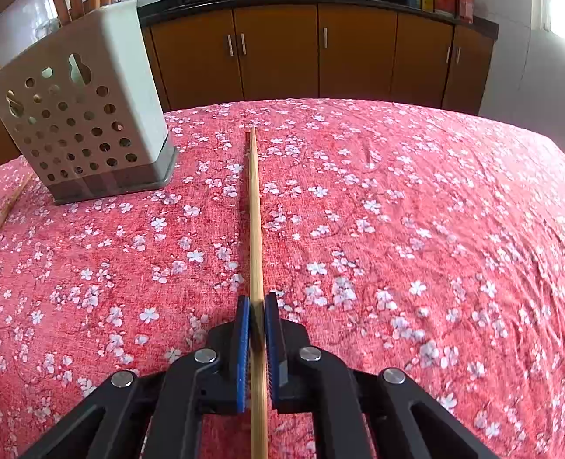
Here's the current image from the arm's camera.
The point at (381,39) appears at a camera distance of 1.04 m.
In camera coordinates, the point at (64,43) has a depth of 0.09 m.
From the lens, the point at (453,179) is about 0.20 m away.
